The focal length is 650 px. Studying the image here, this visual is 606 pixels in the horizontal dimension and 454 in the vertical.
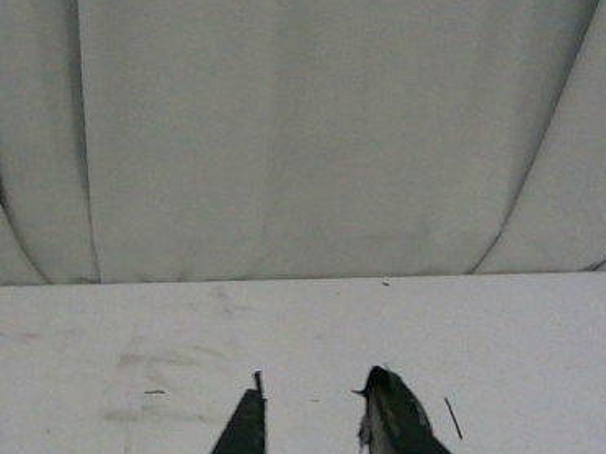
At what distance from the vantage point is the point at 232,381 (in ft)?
1.555

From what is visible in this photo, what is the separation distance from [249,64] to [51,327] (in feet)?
0.868

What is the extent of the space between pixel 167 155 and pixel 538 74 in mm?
272

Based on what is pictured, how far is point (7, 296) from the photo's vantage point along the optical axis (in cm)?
54.1

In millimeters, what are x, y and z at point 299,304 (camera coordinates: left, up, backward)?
(4, -67, -558)

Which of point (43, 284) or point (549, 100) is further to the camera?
point (43, 284)

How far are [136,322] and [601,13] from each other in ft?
1.318

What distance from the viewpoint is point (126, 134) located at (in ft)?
1.509

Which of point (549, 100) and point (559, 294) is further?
point (559, 294)

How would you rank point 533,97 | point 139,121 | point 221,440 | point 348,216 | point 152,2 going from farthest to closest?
point 348,216 → point 533,97 → point 139,121 → point 152,2 → point 221,440

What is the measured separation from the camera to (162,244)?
537mm

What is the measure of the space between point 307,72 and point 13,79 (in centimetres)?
19.9

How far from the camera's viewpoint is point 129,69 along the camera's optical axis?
43.1 centimetres

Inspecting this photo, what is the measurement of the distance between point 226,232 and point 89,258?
12.2 cm

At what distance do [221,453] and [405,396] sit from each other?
0.030 m

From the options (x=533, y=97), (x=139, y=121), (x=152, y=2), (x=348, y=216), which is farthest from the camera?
(x=348, y=216)

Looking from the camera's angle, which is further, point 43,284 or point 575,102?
point 43,284

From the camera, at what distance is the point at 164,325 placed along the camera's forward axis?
52.3cm

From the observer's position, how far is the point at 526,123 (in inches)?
19.88

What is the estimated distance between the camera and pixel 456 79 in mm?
468

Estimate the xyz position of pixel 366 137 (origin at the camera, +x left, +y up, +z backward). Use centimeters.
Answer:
(-4.6, 6.5, -49.1)

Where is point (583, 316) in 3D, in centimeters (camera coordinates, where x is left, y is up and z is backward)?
(-23.5, -7.6, -57.0)

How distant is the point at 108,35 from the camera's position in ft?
1.363
